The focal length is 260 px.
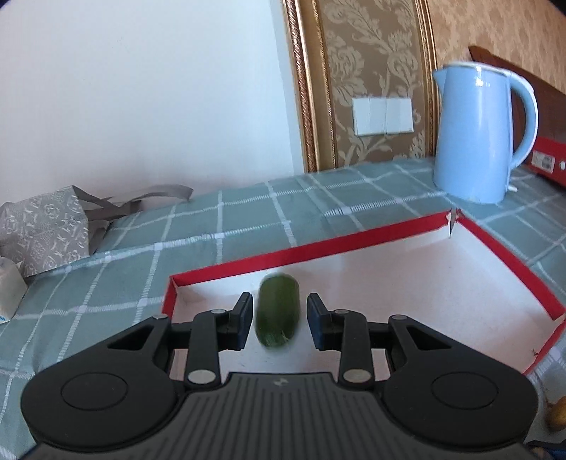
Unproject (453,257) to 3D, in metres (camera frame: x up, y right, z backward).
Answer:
(-0.023, 0.188, -0.242)

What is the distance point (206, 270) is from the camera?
0.784ft

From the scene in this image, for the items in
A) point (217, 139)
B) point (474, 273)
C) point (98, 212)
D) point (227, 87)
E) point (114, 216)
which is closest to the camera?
point (474, 273)

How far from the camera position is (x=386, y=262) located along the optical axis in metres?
0.255

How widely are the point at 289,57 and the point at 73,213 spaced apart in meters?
0.502

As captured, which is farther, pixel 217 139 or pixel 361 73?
pixel 217 139

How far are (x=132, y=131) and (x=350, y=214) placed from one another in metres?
0.546

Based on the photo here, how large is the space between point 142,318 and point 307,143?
1.551 ft

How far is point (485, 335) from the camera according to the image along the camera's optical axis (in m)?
0.157

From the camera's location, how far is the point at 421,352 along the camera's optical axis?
0.065 meters

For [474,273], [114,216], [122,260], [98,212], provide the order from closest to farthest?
[474,273] → [122,260] → [98,212] → [114,216]

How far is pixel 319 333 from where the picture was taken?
10.1 cm

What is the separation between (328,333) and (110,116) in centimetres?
68.9

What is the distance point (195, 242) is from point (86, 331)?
18.8cm

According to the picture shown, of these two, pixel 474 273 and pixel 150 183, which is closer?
pixel 474 273

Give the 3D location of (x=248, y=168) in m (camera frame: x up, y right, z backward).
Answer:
(0.171, -0.080, -0.658)

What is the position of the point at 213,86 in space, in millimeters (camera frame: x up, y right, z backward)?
(355, -158, -542)

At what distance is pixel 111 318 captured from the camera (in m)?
0.233

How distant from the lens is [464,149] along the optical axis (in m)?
0.336

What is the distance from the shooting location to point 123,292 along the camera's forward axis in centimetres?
27.1

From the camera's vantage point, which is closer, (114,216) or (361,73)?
(114,216)

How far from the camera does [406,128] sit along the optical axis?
0.587 m

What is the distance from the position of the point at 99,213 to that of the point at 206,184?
1.000 feet
